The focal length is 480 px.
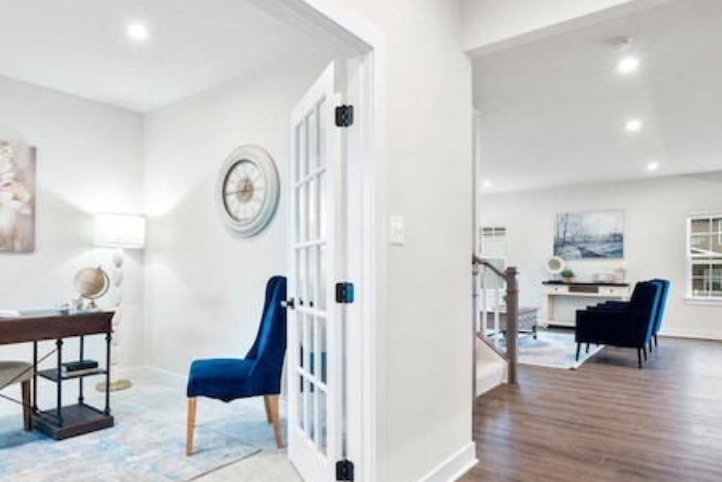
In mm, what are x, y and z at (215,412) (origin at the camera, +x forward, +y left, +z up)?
(3420, 1085, -1272)

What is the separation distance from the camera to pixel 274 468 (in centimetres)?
248

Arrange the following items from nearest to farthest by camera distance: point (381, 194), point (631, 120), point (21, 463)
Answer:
point (381, 194)
point (21, 463)
point (631, 120)

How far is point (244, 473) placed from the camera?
2416 millimetres

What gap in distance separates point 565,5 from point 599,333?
4.51 metres

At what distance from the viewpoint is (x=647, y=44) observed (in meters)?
3.42

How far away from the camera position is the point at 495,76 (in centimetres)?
396

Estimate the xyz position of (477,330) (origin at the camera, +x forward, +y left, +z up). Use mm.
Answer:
(4857, -1158, -908)

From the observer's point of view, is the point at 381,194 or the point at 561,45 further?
the point at 561,45

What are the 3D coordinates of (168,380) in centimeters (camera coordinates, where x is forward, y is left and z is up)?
(424, 178, -129)

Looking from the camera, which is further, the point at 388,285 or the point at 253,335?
the point at 253,335

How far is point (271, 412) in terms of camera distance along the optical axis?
2821mm

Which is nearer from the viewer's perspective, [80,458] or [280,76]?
[80,458]

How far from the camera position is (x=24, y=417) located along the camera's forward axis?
9.70 ft

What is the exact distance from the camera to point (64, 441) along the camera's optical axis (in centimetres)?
278

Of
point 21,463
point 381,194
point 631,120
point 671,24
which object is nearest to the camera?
point 381,194

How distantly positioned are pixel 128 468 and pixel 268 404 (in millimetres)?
827

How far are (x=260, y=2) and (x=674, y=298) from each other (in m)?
8.58

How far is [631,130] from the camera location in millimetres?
5525

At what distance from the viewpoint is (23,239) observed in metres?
3.79

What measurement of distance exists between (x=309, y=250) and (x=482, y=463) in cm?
153

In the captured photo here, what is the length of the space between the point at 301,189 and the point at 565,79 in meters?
2.65

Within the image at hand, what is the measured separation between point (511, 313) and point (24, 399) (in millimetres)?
4126
